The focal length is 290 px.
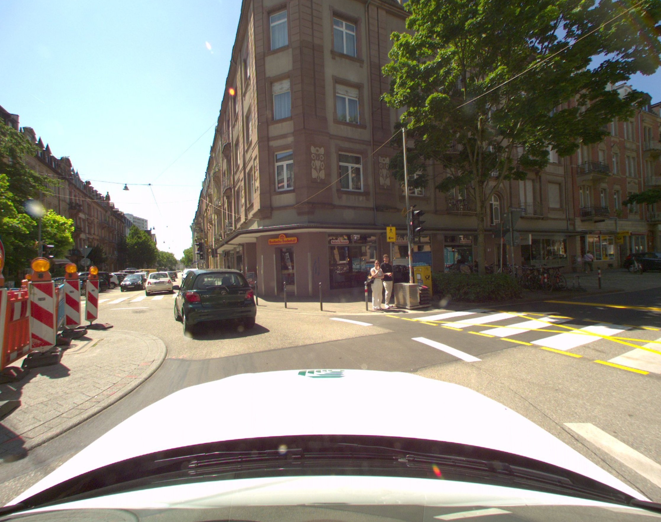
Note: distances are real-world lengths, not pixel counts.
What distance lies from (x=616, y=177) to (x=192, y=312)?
38170 mm

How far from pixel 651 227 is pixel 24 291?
150ft

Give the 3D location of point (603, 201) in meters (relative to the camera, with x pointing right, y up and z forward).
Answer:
(24.73, 5.39, 27.35)

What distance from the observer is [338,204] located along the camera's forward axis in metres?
14.6

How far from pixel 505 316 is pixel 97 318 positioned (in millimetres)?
11063

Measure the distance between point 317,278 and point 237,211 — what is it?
1088 cm

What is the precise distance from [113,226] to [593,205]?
91.7m

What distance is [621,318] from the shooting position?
280 inches

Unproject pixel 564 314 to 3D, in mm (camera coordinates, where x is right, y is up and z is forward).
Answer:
(6069, -1374, 7786)

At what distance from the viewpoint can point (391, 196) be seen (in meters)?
16.0

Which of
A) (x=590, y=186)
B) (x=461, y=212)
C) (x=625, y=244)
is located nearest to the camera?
(x=461, y=212)

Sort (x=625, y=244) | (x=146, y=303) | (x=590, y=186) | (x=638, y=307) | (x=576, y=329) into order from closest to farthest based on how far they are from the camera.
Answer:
(x=576, y=329), (x=638, y=307), (x=146, y=303), (x=590, y=186), (x=625, y=244)

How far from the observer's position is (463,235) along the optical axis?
19052 millimetres

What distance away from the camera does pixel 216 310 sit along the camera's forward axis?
6.13 m

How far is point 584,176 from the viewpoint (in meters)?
24.1

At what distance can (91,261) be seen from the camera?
45.5m

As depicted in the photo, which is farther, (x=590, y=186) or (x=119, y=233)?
(x=119, y=233)

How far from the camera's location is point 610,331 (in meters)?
6.01

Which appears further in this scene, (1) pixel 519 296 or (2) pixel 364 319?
(1) pixel 519 296

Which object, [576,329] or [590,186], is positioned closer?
[576,329]

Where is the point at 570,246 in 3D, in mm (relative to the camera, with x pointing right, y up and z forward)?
(19227, 1169, 24059)

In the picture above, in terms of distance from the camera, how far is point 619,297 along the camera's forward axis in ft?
35.3

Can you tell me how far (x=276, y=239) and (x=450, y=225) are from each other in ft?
36.1
